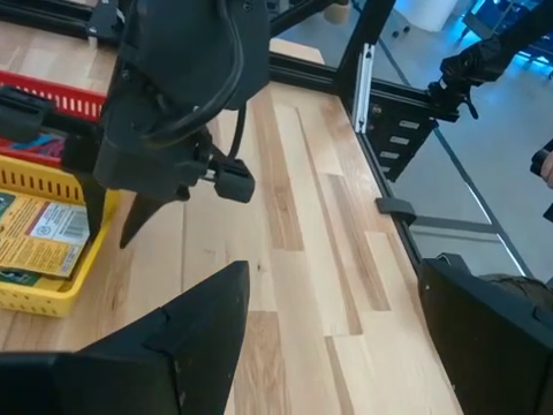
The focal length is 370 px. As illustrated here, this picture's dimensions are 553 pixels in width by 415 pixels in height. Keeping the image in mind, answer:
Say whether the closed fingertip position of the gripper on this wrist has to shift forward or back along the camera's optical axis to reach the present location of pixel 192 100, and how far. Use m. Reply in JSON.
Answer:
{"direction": "forward", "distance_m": 0.086}

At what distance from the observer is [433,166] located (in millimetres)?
2320

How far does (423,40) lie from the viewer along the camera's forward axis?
12.711 ft

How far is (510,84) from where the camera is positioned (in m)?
4.005

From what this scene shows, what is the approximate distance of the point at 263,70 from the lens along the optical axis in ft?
0.642

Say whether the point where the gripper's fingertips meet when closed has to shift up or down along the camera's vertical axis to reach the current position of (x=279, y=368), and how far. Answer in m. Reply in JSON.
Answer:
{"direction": "down", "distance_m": 0.120}

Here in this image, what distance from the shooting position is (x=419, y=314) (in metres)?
0.405

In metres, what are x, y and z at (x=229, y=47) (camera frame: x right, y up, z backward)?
(-0.023, 0.078, -0.186)

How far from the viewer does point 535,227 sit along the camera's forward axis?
2.176m

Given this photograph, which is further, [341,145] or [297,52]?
[297,52]

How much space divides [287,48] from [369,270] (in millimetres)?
519

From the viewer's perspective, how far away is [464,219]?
2025mm

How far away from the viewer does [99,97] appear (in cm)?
40.9

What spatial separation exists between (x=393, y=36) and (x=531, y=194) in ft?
7.021

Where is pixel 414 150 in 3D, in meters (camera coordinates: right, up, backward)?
(0.308, 0.128, -0.814)

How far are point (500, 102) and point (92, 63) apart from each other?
3961 mm

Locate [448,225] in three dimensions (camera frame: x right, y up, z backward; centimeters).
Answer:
(93.3, -9.7, -194.9)

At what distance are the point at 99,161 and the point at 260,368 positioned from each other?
21.1cm

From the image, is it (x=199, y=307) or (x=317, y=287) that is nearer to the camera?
(x=199, y=307)

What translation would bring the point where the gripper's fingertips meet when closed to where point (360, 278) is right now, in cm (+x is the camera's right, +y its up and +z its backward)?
(7.6, -6.0, -30.8)

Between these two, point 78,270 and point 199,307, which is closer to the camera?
point 199,307

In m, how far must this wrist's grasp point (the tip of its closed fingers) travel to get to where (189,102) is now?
0.130

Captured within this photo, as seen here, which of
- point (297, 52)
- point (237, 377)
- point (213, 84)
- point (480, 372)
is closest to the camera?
point (480, 372)

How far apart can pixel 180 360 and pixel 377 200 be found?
1.587ft

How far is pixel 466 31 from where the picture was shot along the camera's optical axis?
4.264 m

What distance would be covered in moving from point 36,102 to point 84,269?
0.123m

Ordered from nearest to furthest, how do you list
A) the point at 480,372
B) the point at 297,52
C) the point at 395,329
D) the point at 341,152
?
the point at 480,372 → the point at 395,329 → the point at 341,152 → the point at 297,52
